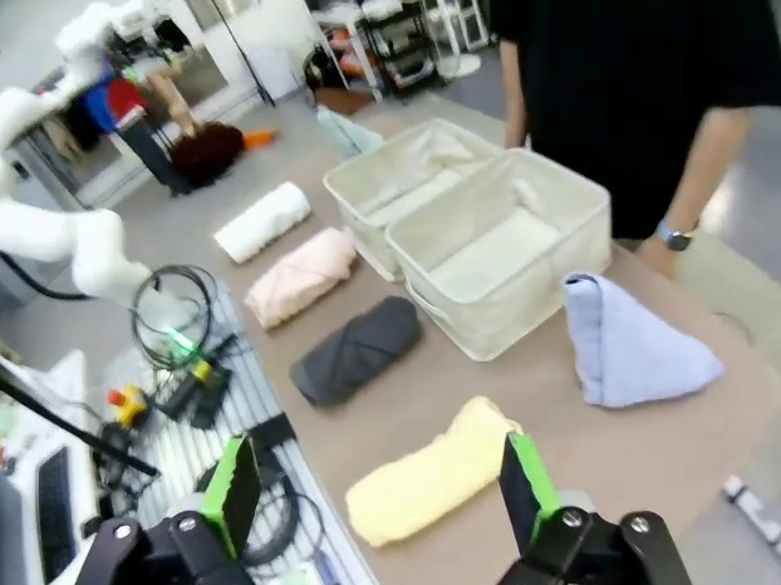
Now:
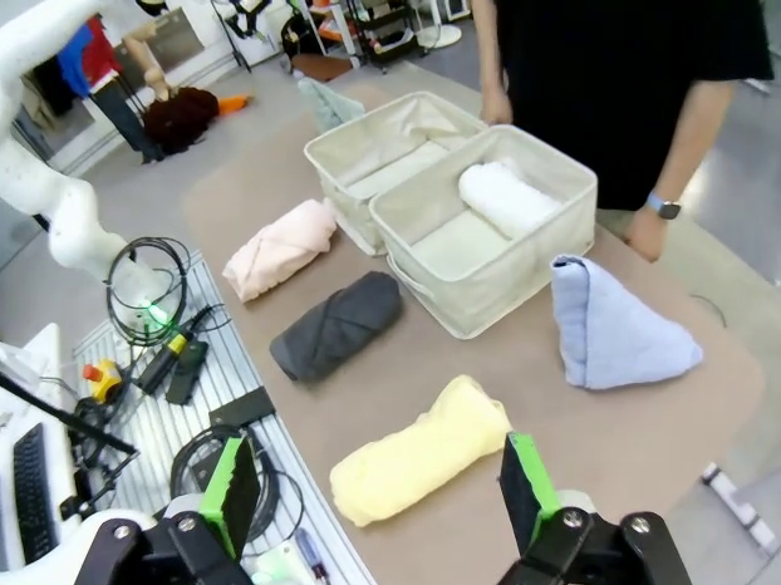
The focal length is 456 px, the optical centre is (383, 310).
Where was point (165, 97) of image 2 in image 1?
[190, 132]
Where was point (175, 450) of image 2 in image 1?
[196, 473]
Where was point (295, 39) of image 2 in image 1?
[317, 73]
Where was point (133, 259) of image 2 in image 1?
[158, 289]
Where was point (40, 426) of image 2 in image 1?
[65, 448]
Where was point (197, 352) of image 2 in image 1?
[221, 378]
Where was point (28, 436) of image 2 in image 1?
[53, 457]
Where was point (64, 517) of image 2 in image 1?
[85, 536]
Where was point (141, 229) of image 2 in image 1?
[168, 258]
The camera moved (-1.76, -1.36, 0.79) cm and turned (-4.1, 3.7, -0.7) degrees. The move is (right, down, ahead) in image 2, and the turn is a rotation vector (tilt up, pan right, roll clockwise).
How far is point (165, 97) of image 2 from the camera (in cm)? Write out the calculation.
Match in image 1: (190, 132)
Lens distortion: too large to triangulate
Estimated depth ≈ 285.4 cm
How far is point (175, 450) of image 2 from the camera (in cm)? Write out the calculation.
Match in image 1: (196, 473)
Lens distortion: too large to triangulate
Estimated depth ≈ 84.5 cm
